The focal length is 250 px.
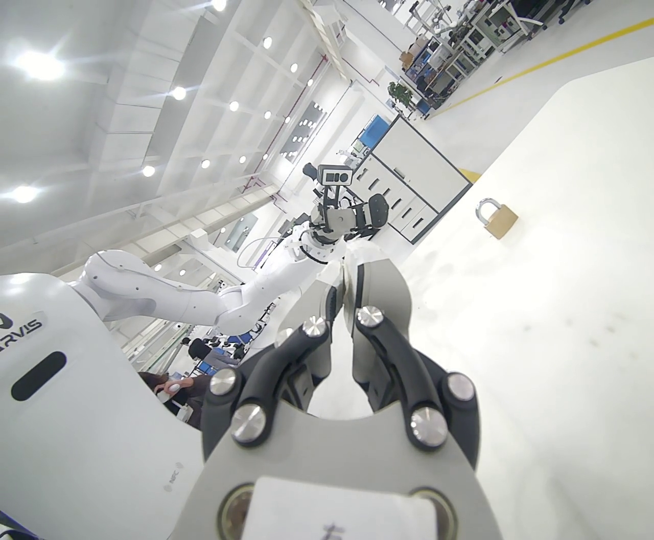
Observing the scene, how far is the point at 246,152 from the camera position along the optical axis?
5.843 m

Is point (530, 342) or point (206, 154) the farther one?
point (206, 154)

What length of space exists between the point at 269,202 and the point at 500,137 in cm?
517.4

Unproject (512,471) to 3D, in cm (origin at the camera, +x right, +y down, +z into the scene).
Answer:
(15.8, 18.1, 18.9)

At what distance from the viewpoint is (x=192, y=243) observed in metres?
5.223

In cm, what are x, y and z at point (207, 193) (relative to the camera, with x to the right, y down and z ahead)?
(-285.7, -156.7, 573.3)

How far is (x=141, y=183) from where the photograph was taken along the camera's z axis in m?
4.049

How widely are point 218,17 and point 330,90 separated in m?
3.457

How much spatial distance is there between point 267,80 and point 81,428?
235.95 inches

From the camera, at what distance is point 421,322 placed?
0.424 metres

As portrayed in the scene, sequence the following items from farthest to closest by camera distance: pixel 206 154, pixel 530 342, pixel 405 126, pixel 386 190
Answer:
pixel 206 154, pixel 386 190, pixel 405 126, pixel 530 342

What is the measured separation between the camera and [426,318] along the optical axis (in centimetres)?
42.1

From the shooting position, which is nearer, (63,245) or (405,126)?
(405,126)

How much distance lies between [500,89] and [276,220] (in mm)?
5082

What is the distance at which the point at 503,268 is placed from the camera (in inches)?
13.27

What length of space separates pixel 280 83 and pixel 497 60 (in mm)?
4347

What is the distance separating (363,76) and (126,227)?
20.496ft

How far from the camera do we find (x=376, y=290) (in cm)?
10.5

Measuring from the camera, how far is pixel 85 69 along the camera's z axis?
7.446 ft

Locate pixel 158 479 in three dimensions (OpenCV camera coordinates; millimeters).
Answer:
(-238, 309, 309)

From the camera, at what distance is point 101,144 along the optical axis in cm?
303.0

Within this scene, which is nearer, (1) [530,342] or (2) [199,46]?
(1) [530,342]

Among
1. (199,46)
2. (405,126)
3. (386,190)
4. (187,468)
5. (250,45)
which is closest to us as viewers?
(187,468)
